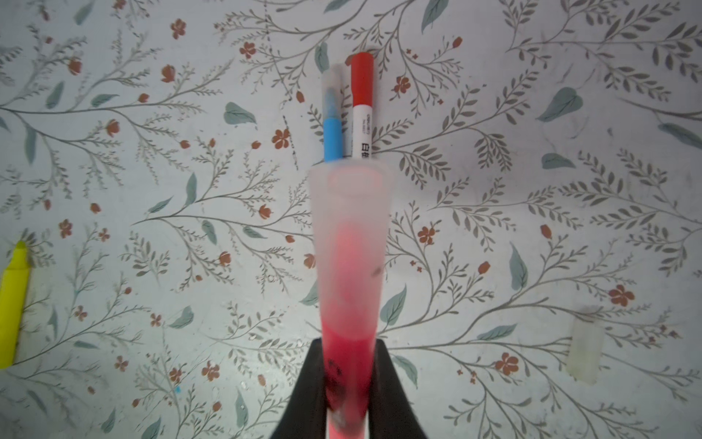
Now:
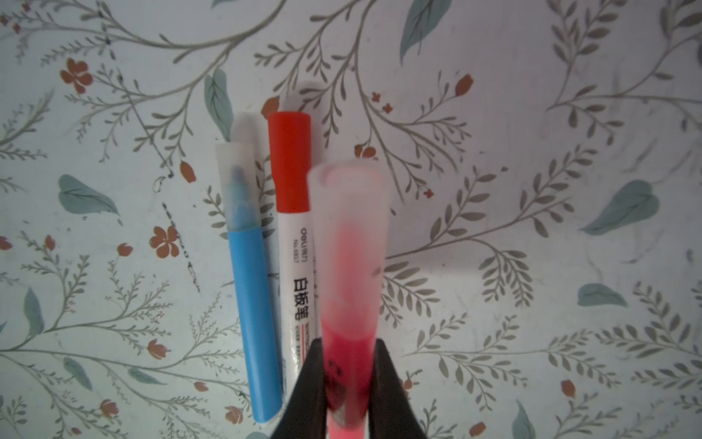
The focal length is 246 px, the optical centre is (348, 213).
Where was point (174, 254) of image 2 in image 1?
[285, 146]
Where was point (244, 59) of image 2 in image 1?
[337, 37]
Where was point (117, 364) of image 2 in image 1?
[237, 224]
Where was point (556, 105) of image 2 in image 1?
[510, 49]
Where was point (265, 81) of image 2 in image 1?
[348, 46]
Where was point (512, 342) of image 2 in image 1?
[501, 196]
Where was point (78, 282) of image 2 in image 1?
[223, 167]
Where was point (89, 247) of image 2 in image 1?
[235, 144]
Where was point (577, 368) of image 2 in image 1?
[550, 215]
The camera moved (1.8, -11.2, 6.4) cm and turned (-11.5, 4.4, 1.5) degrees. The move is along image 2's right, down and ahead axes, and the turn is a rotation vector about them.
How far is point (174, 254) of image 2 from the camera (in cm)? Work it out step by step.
In image 1: (285, 146)
Lens distortion: small
With the camera's turn undone = (285, 146) rotated by (11.5, -4.4, -1.5) degrees = (256, 89)
Disparity in y = 89 - 254 = -165 px
Pixels from centre = 89 - 213 = -124 px
Depth = (focal length · move down - pixels from centre · move ahead) / disparity = (246 · (-11.2) - (-124) · 6.4) / (-165) = (-2755.2 - (-793.6)) / (-165) = -1961.6 / (-165) = 11.9 cm
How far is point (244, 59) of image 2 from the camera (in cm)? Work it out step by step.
In image 1: (337, 37)
Lens distortion: small, but non-square pixels can throw off triangulation
Estimated depth ≈ 10.8 cm
